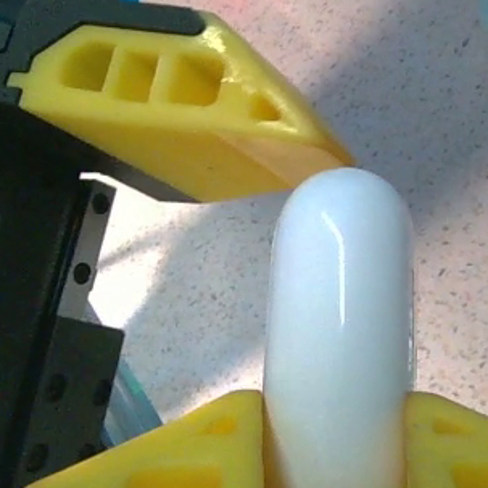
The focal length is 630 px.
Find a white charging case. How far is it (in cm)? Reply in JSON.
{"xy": [337, 285], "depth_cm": 8.7}
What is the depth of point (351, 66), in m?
0.394
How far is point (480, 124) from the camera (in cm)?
31.9
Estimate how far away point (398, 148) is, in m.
0.349
